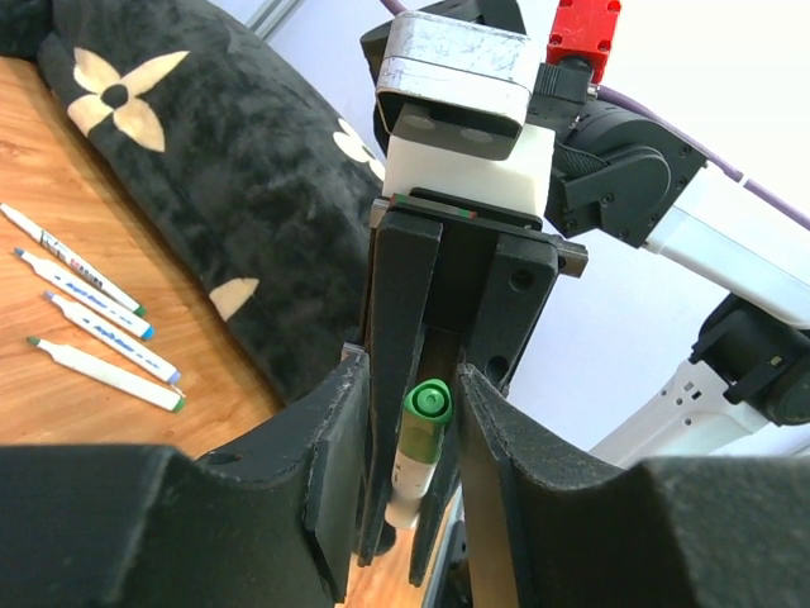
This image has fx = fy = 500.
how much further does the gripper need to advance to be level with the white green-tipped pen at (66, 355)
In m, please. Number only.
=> 0.102
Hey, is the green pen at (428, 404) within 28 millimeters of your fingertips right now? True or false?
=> True.
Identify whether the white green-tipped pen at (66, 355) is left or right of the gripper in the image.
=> left
